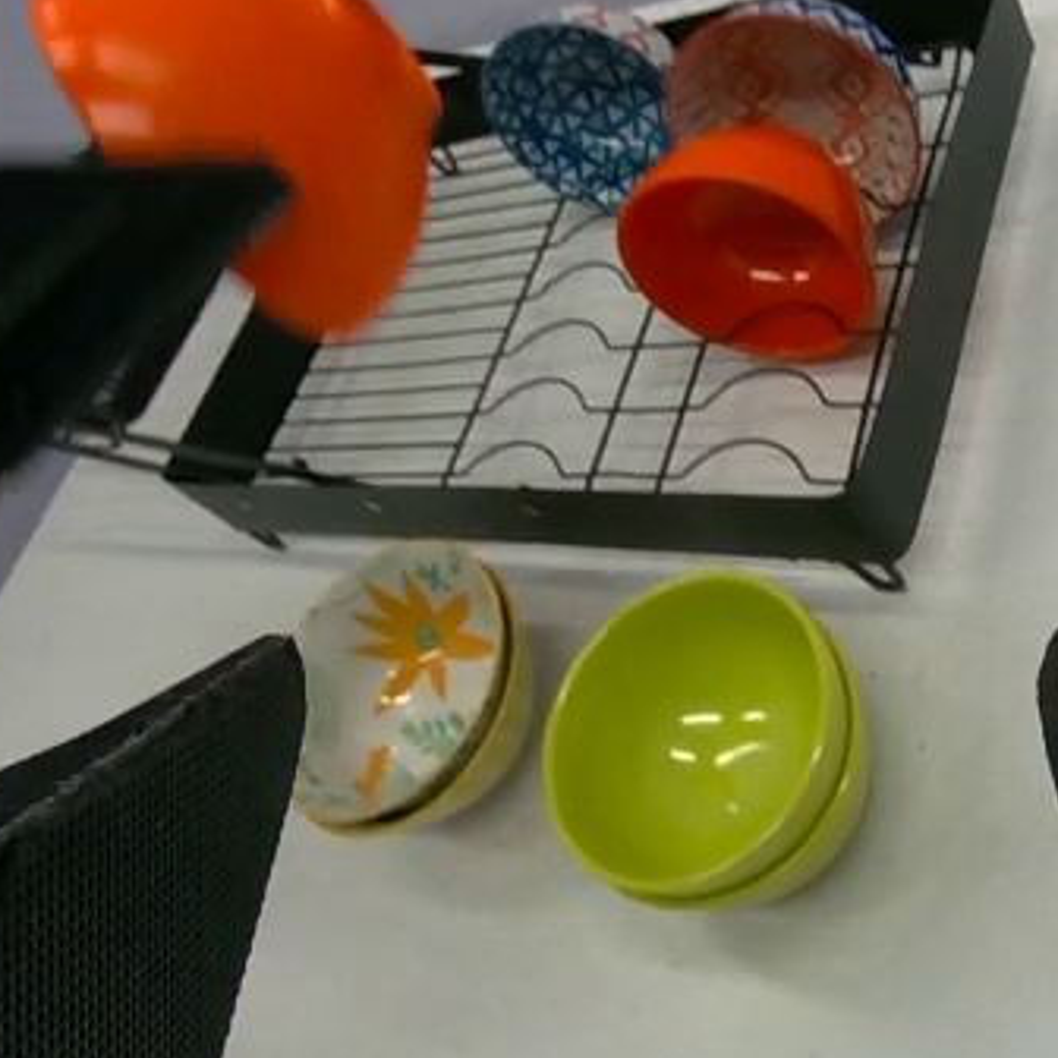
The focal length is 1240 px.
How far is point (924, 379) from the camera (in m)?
0.468
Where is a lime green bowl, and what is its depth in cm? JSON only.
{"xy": [697, 728], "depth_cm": 45.1}
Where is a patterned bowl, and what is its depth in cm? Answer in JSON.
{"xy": [571, 83], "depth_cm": 62.2}
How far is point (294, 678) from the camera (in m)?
0.150
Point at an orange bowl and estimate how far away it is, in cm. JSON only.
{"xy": [744, 234], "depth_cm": 54.0}
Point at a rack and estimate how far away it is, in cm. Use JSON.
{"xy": [521, 404], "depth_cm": 63.4}
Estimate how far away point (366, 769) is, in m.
0.524
